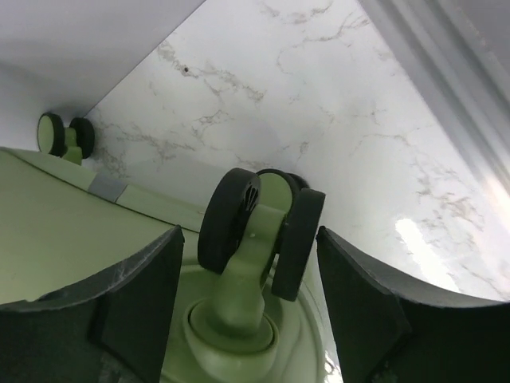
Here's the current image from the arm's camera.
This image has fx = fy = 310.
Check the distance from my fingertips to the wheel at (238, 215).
1.4 cm
